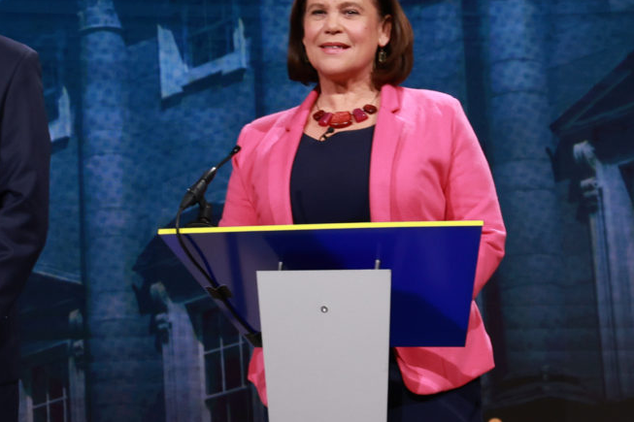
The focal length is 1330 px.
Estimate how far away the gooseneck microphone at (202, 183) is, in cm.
224.6
